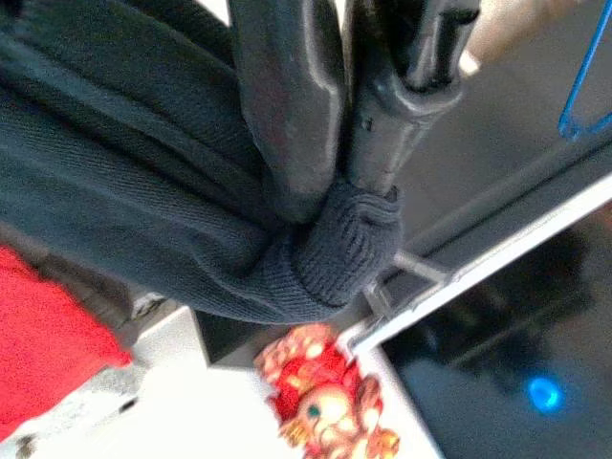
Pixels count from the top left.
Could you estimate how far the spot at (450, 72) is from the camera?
6.0 centimeters.
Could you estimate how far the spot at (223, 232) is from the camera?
9.1 centimeters.
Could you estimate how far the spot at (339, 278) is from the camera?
7.5 centimeters.
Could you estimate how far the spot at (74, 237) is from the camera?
11.7 centimeters.
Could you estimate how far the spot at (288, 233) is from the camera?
8.5 centimeters.
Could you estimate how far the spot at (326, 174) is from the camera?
7.0 centimeters.
